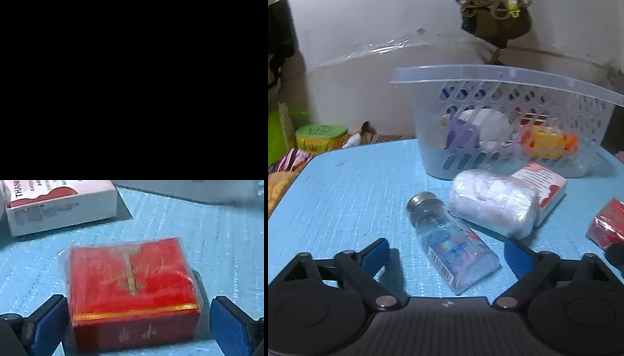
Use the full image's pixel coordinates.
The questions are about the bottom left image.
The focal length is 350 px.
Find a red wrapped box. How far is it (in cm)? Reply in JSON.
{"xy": [133, 297], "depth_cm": 13.8}
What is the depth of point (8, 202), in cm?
20.2
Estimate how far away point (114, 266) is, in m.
0.152
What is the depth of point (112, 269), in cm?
15.0
